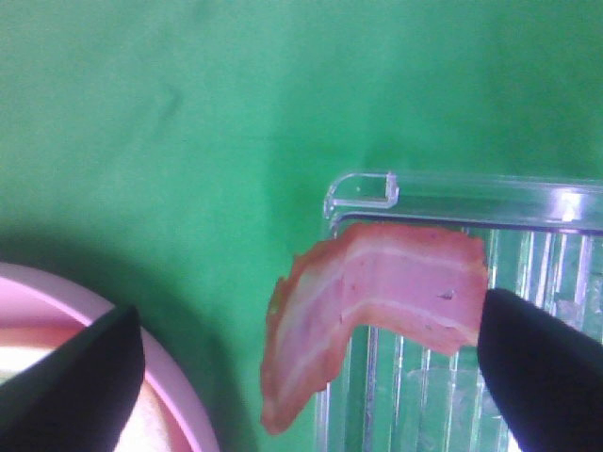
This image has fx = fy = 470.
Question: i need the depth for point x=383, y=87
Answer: approximately 18.8 centimeters

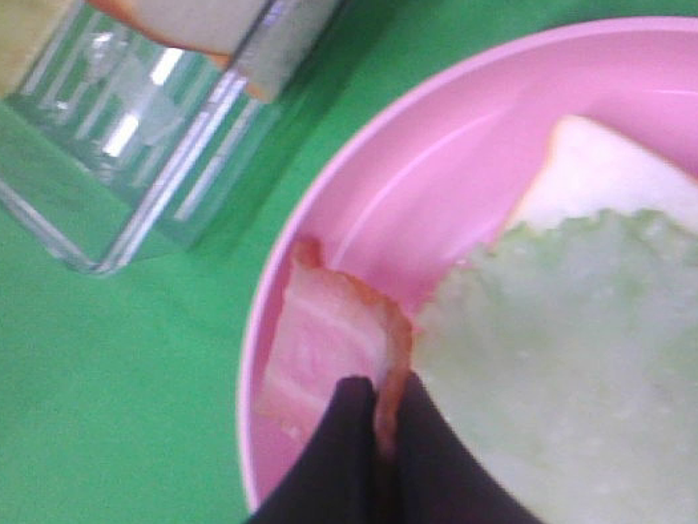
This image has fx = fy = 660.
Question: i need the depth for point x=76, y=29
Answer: approximately 25.6 centimeters

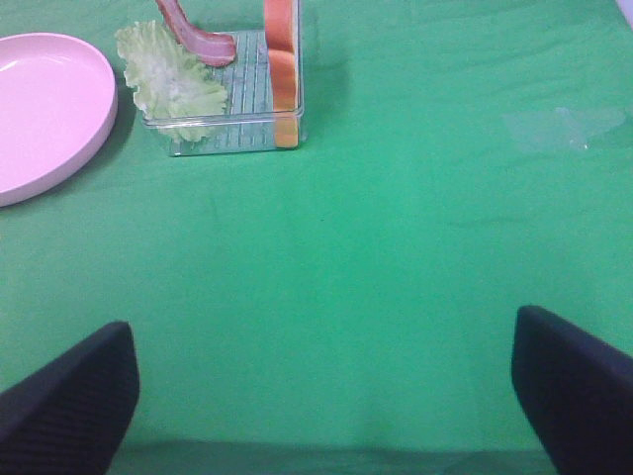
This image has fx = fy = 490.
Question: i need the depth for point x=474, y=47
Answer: approximately 49.1 centimeters

